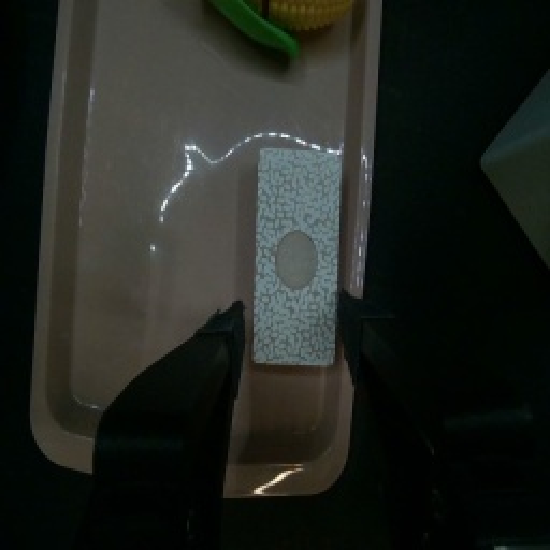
What's the distance to pixel (465, 35) from the camera position? I need it in mm. Roughly is fine.
181 millimeters
Estimate the true distance between pixel (465, 35) and pixel (409, 35). I need it in mm. Roughly is fine.
30 millimeters
Depth to pixel (319, 95), please. I need it in mm. Roughly is fine.
174 millimeters
Check whether the distance from the camera to pixel (80, 490) is below 140 millimeters. Reply YES or NO.
NO
Who's closer to the camera, pixel (409, 35) or pixel (147, 396)?
pixel (147, 396)
Compute the norm of the vector from pixel (147, 396) to pixel (142, 349). I need it in mm. Roughly is fine.
101 millimeters
